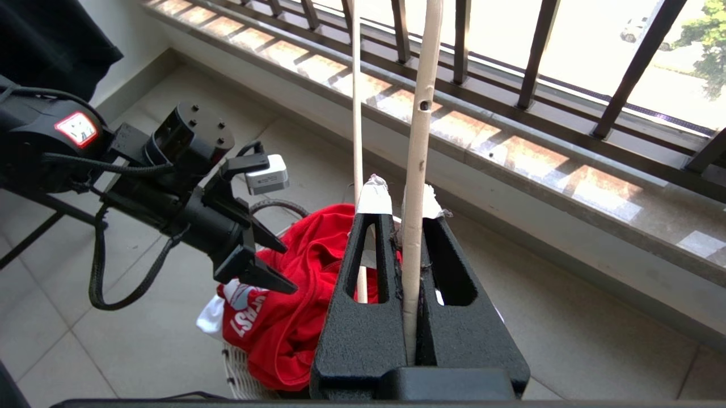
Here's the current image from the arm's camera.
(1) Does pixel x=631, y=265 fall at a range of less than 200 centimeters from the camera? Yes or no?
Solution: yes
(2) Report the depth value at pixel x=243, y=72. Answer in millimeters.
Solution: 1094 millimeters
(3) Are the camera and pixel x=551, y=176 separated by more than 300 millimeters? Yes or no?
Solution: yes
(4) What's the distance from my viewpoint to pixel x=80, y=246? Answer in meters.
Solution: 1.120 meters
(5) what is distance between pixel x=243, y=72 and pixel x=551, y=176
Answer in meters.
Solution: 0.895 meters
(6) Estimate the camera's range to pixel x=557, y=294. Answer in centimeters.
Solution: 77.2 centimeters
